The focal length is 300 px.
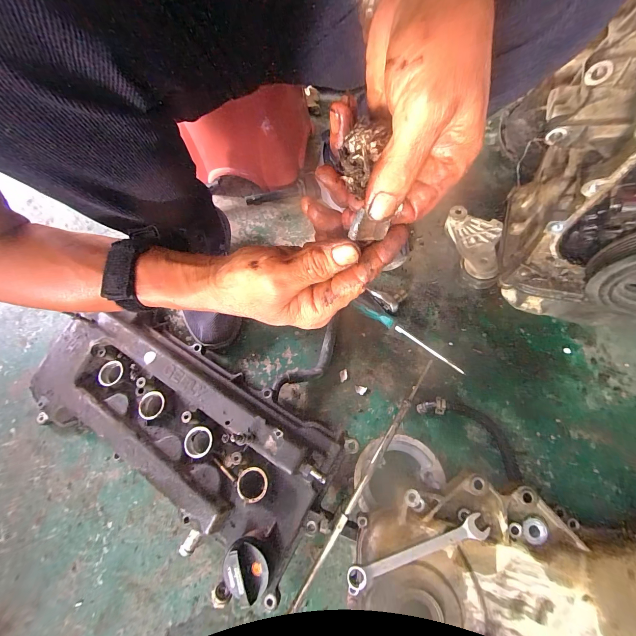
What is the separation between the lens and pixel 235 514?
34.7 centimetres

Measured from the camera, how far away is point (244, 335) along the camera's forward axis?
1.695 feet

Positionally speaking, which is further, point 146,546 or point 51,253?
point 146,546

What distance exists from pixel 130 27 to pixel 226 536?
1.600 ft

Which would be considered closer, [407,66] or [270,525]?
[407,66]

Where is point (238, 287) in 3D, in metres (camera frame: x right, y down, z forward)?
(-0.051, -0.020, 0.191)

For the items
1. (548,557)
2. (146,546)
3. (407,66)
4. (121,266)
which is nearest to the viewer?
(407,66)

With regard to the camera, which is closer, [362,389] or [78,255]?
[78,255]

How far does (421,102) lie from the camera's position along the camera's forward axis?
0.432 feet

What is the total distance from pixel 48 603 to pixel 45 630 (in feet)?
0.09

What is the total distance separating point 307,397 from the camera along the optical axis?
46.8 centimetres

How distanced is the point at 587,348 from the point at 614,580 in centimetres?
29.9

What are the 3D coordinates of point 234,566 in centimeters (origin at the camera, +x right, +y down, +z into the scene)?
(-8.6, 25.5, 30.3)

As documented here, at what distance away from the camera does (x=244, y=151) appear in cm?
54.1

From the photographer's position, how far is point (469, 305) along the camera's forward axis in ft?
1.67

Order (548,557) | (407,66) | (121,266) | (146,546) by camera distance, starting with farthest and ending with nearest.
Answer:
(146,546)
(548,557)
(121,266)
(407,66)

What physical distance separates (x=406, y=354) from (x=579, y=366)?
0.27 m

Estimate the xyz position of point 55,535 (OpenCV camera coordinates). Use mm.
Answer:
(-358, 297, 403)

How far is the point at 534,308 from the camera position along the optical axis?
0.47 m

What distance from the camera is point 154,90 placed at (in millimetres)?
251

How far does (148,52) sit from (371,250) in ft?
0.82

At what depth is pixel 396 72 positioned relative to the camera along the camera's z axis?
0.438 ft

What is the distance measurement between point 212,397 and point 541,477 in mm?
461
